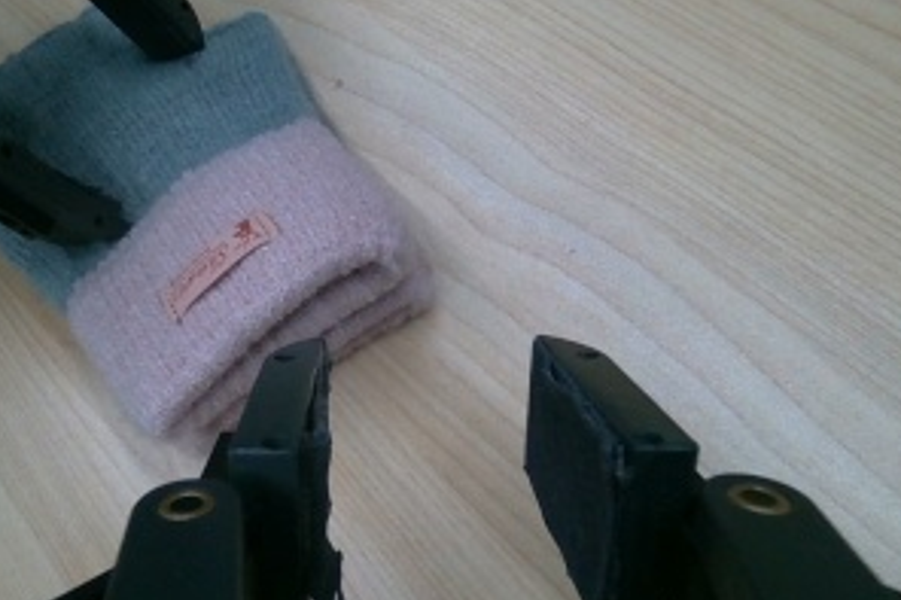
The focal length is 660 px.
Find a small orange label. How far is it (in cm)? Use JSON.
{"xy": [254, 229], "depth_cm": 15.8}
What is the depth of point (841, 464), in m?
0.15
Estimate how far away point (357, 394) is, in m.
0.17
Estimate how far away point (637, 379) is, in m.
0.16
